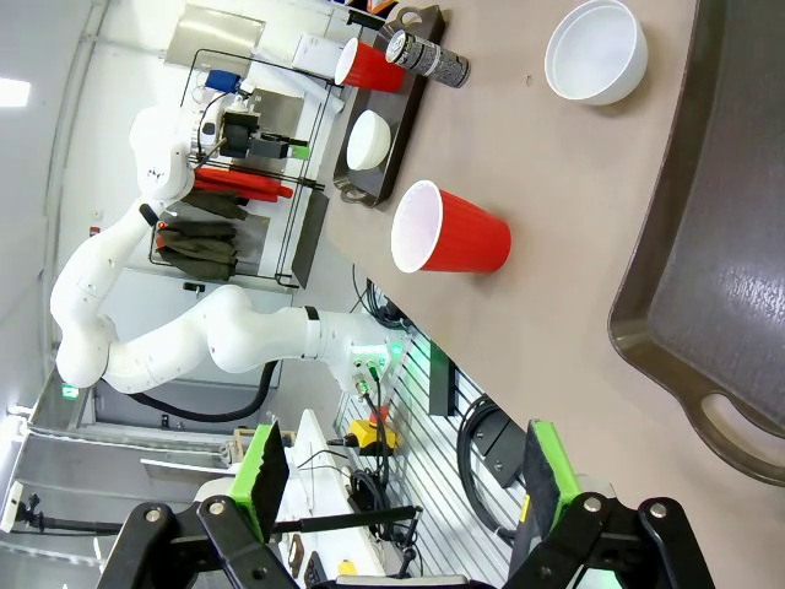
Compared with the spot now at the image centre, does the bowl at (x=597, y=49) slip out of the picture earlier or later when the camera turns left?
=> Earlier
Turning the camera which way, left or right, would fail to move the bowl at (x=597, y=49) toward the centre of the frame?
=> Left
